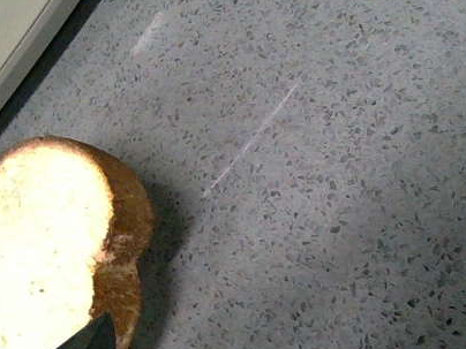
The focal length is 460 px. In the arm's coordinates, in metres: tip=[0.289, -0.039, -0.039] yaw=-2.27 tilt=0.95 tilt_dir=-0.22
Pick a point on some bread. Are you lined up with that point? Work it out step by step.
Bread: pixel (60, 236)
Going straight down, the gripper lands at: (365, 334)
Gap right in the image ≈ -0.097 m
Gap up in the image ≈ 0.033 m
Image right, in the arm's axes = (cos(yaw), sin(yaw)) = (cos(-2.27), sin(-2.27)) = (-0.644, -0.765)
Image up, in the arm's axes = (-sin(yaw), cos(yaw)) = (0.765, -0.644)
Move = gap right × image right + gap up × image up = -0.097 × (-0.644, -0.765) + 0.033 × (0.765, -0.644) = (0.088, 0.053) m
New position = tip + move = (0.289, -0.039) + (0.088, 0.053) = (0.377, 0.014) m
Distance to move = √(0.088² + 0.053²) = 0.103 m
Lined up (within 0.02 m)? 0.103 ≥ 0.02, so no
